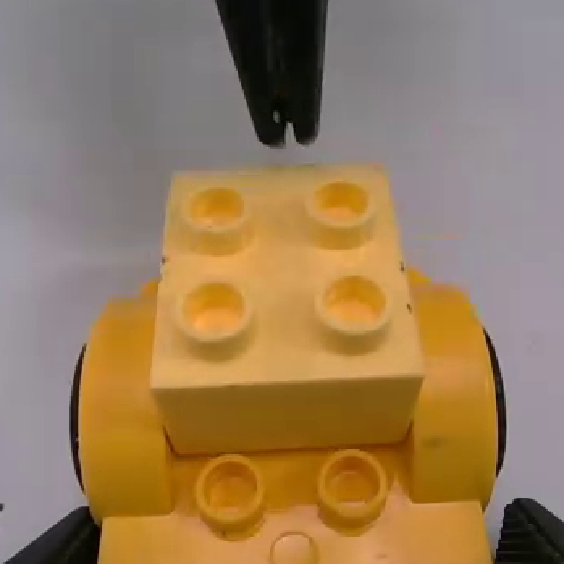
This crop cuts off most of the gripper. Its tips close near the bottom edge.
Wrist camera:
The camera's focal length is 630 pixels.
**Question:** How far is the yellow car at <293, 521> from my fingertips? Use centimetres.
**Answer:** 1.5 centimetres

